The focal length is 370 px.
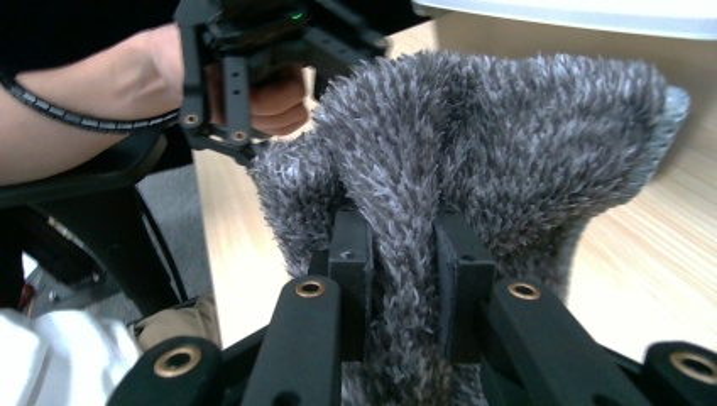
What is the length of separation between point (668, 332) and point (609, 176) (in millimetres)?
190

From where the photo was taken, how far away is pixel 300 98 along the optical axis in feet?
0.77

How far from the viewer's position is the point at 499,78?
0.08 metres

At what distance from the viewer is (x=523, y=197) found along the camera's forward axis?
0.278 ft

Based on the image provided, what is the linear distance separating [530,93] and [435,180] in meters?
0.03

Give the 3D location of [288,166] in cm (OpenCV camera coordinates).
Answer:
(-1.5, -0.8, 8.0)

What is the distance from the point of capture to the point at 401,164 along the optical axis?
0.08 meters

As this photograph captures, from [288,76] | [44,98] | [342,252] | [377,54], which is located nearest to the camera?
[342,252]

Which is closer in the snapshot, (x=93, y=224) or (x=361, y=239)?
(x=361, y=239)

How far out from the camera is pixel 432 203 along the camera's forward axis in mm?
82

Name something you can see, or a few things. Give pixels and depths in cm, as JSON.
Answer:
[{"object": "grey fur", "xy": [508, 144], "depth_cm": 8.3}]

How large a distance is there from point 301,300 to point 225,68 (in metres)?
0.15

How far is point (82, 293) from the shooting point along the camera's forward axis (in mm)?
1288

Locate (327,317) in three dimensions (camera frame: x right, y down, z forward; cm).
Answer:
(-0.5, 1.8, 5.8)

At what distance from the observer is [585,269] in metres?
0.24

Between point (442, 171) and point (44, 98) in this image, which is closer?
point (442, 171)

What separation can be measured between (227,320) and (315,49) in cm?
19.6

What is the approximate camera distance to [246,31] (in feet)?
0.60
